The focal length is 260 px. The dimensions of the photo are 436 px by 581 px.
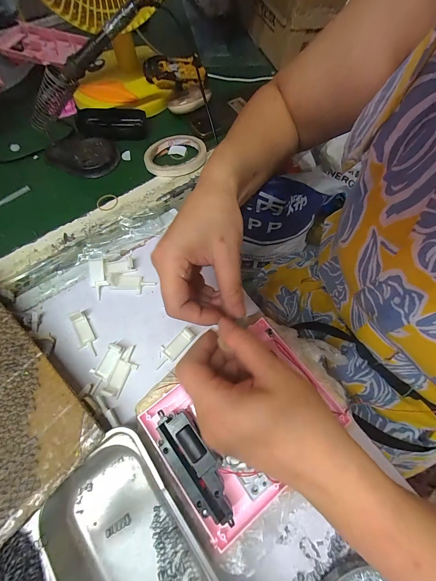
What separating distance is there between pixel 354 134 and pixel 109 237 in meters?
0.306

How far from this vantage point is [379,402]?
1.082 ft

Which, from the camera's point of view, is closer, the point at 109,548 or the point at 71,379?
the point at 109,548

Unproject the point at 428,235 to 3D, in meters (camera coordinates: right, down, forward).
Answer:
(0.143, -0.038, 0.183)

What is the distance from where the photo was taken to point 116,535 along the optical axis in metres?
0.244

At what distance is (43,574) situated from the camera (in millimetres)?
212

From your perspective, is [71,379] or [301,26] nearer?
[71,379]

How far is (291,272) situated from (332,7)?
479 mm

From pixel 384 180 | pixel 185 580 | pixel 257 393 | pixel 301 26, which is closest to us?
pixel 257 393

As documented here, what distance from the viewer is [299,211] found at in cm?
68.9

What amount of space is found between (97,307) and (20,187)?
0.791ft

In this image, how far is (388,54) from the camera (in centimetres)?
19.2

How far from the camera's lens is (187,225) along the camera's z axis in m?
0.199

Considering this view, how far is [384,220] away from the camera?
8.14 inches

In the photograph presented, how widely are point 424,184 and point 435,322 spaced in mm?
97

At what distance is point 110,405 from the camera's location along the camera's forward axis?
0.972ft

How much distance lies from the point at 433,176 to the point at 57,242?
15.91 inches

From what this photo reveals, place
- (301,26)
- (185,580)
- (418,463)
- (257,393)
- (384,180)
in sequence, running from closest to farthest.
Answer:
(257,393), (384,180), (185,580), (418,463), (301,26)

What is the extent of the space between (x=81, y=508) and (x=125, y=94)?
0.596 m

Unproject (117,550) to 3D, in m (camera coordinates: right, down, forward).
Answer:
(-0.093, 0.236, 0.240)

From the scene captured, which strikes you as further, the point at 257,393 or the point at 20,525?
the point at 20,525

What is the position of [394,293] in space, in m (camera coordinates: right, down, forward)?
(0.139, 0.002, 0.212)

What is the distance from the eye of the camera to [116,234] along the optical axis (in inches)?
14.42
